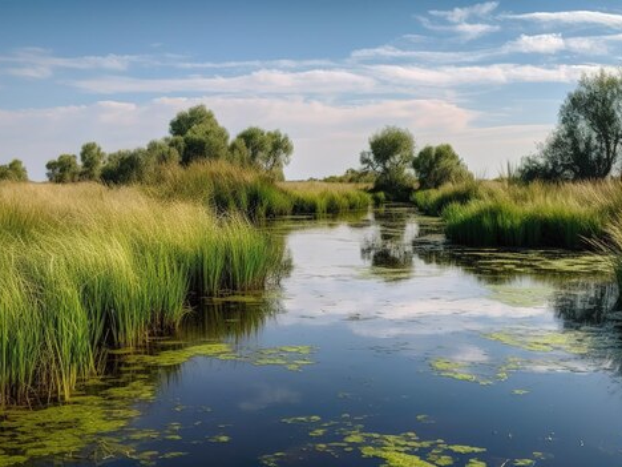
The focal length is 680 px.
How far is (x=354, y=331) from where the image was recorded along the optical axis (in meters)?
7.27

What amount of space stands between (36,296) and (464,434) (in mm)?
3593

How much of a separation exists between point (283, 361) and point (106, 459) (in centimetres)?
234

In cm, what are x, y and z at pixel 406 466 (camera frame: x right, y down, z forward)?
(54, 133, 386)

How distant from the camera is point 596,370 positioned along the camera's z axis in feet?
18.8

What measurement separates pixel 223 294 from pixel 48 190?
219 inches

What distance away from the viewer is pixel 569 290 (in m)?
9.51

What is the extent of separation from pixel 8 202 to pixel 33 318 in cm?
533

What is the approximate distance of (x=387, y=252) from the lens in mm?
14929

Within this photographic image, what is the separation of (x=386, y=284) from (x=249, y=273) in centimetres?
216

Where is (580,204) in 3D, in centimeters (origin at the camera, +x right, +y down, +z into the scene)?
(635, -69, 1593)

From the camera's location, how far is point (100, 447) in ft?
13.7

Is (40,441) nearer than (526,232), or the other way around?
(40,441)

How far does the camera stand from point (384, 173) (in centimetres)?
5781

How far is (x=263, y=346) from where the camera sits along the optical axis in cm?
666

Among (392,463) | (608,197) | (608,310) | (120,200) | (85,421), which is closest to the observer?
(392,463)

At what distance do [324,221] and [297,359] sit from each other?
19354 mm

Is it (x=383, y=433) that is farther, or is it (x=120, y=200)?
(x=120, y=200)

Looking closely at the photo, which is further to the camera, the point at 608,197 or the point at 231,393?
the point at 608,197

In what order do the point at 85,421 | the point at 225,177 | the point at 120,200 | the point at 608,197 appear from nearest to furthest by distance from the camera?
the point at 85,421 → the point at 120,200 → the point at 608,197 → the point at 225,177

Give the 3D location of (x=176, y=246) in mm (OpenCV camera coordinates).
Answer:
(-1731, 171, 8747)

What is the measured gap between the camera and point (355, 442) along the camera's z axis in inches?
166

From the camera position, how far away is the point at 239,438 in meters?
4.33
